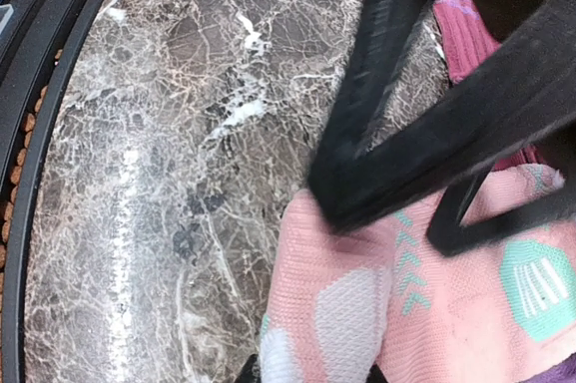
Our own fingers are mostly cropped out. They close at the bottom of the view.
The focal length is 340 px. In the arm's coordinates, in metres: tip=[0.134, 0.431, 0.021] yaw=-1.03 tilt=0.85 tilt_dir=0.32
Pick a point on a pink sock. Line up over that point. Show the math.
Pink sock: at (477, 320)
Spot straight below the gripper: (311, 369)
Offset right in the picture ≈ 0.068 m
Offset up in the picture ≈ 0.012 m
Picture right, in the arm's axes = (cos(yaw), sin(yaw)) = (cos(-1.03), sin(-1.03)) = (0.515, -0.857)
Picture up, in the arm's axes = (-sin(yaw), cos(yaw)) = (0.857, 0.515)
Move = offset right × picture right + offset up × picture up = 0.068 × (0.515, -0.857) + 0.012 × (0.857, 0.515) = (0.045, -0.052) m
Goal = tip + move = (0.134, 0.431) + (0.045, -0.052) = (0.179, 0.379) m
Distance to move = √(0.045² + (-0.052)²) = 0.069 m
Lined up before moving (within 0.02 m)? 0.069 ≥ 0.02, so no
